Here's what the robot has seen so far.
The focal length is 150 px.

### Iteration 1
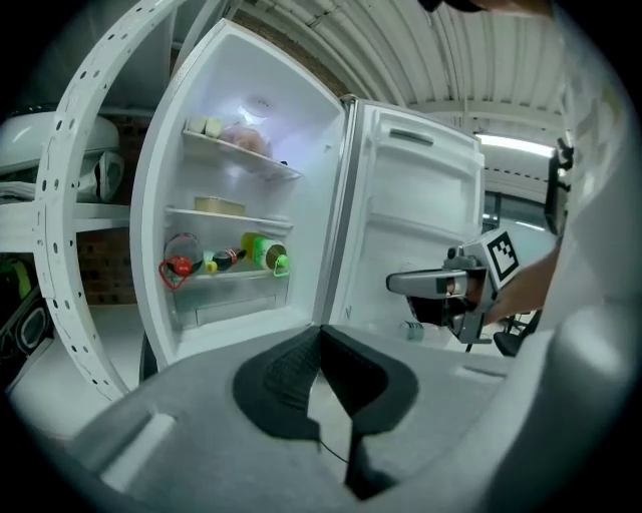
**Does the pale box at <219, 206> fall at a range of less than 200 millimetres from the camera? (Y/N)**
N

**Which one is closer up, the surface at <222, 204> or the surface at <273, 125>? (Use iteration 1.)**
surface at <222, 204>

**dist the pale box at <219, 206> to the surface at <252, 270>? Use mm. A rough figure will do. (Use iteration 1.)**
228


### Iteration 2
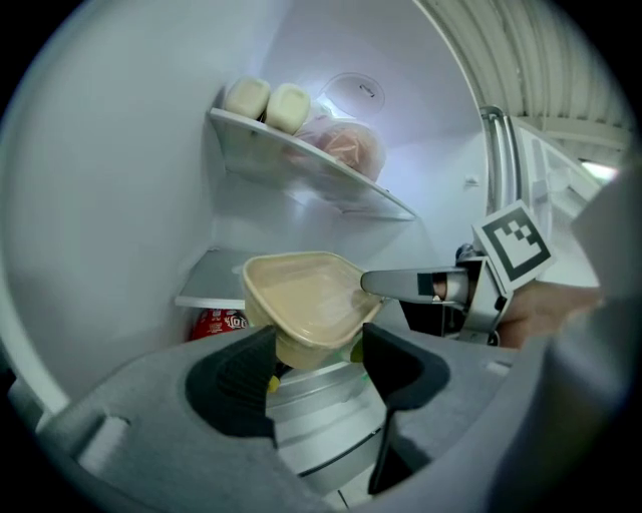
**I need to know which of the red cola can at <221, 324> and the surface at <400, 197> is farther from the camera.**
surface at <400, 197>

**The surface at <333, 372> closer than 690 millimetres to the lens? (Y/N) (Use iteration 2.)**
Y

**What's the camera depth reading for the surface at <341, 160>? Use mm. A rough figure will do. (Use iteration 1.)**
423

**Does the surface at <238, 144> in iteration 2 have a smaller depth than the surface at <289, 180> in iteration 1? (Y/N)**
Y

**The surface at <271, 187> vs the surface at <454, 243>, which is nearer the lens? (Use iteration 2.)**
surface at <454, 243>

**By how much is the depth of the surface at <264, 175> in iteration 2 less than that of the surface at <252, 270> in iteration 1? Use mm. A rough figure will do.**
163

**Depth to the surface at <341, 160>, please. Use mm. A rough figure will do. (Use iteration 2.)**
178

